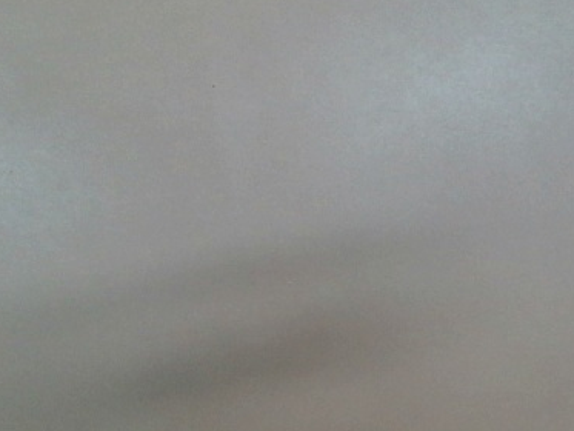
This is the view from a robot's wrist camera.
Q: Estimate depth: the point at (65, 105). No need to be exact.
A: 67 cm
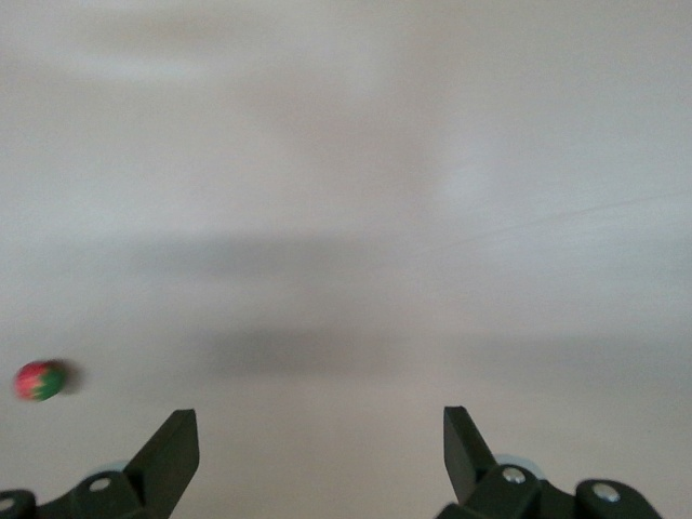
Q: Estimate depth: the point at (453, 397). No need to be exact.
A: 33 cm
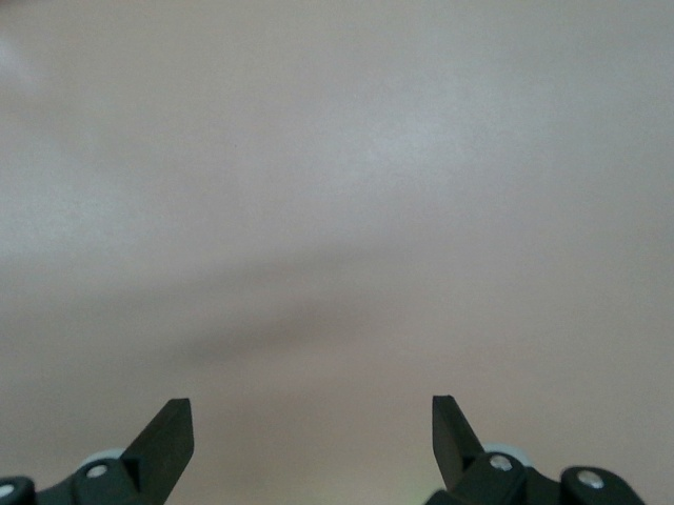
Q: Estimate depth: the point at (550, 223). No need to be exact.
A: 61 cm
